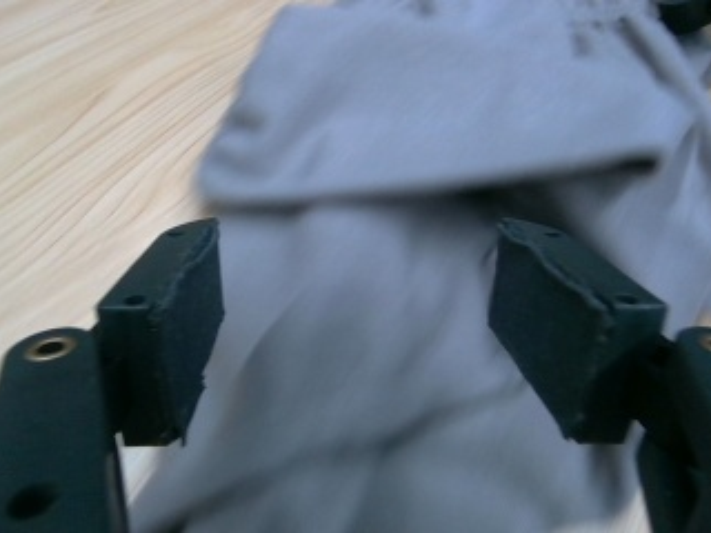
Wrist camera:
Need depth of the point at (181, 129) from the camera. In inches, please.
8.3 inches

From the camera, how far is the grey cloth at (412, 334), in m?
0.152 meters

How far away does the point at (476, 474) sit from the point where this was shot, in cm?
12.2 centimeters

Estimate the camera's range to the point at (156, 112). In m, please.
0.215 meters

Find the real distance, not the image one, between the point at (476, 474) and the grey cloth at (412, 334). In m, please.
0.045 meters

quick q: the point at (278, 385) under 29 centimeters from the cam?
Yes

